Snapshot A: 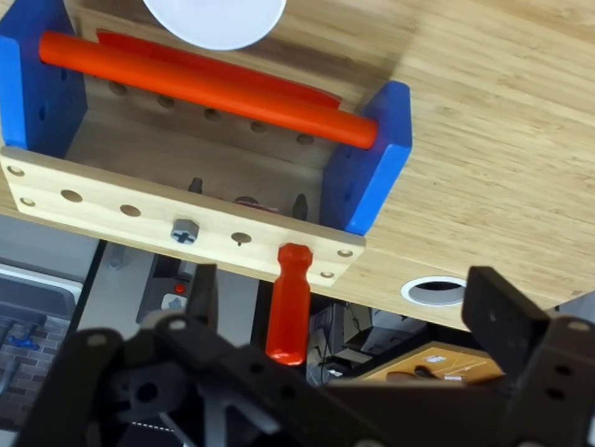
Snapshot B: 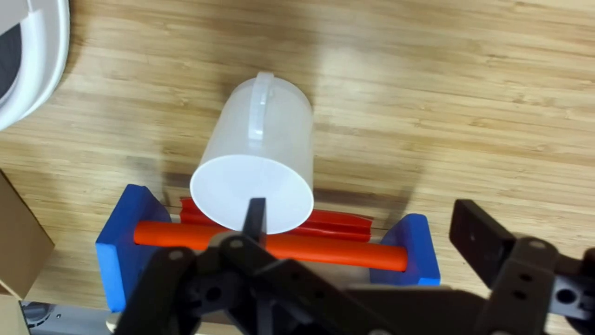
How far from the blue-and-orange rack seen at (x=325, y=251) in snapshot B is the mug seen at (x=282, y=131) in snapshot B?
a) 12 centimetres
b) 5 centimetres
a
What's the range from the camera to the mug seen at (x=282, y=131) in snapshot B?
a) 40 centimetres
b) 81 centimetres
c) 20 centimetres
c
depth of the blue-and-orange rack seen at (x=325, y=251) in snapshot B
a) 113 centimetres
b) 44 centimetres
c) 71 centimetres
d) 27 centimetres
d
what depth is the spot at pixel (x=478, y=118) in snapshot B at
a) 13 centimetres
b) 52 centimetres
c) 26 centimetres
c
